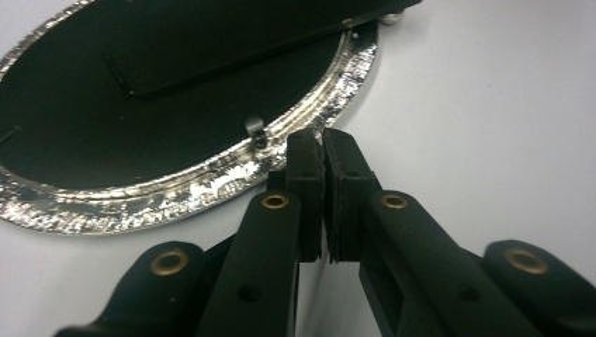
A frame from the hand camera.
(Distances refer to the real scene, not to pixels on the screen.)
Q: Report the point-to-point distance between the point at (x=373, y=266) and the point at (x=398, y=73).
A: 9.2 cm.
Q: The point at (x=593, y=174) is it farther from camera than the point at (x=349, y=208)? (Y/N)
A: Y.
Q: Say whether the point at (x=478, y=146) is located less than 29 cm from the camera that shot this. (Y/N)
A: Y.
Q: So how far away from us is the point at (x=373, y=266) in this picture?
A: 7.4 cm.
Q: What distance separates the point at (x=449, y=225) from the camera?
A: 10.6 cm.
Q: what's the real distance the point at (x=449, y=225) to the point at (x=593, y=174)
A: 6.1 cm.
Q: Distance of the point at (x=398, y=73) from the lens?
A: 13.4 cm.
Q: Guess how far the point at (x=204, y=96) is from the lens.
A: 11.7 cm.
